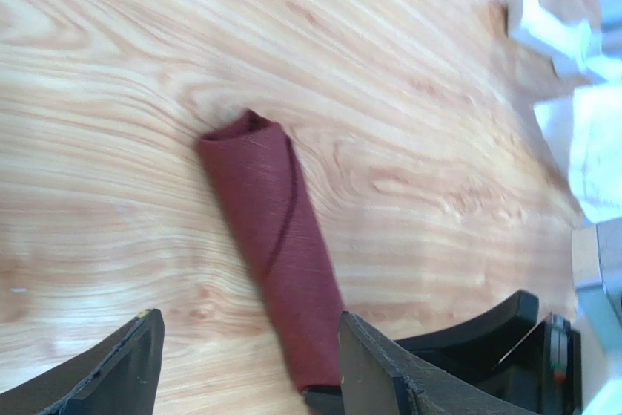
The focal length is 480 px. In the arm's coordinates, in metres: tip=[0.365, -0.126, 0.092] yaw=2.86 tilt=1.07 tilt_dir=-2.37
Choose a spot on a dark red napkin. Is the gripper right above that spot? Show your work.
Dark red napkin: at (247, 153)
Going straight down, the gripper lands at: (123, 303)
Error right in the picture: about 0.052 m
Error up in the picture: about 0.070 m
Picture right, in the arm's axes = (cos(yaw), sin(yaw)) = (cos(2.86), sin(2.86)) = (-0.961, 0.278)
Picture up, in the arm's axes = (-sin(yaw), cos(yaw)) = (-0.278, -0.961)
Move = error right * picture right + error up * picture up = 0.052 * (-0.961, 0.278) + 0.070 * (-0.278, -0.961) = (-0.069, -0.053) m
Target = tip + move = (0.365, -0.126) + (-0.069, -0.053) = (0.296, -0.179) m
Length of the move = sqrt((-0.069)^2 + (-0.053)^2) = 0.087 m
Lined up (within 0.02 m)? 0.087 >= 0.02, so no
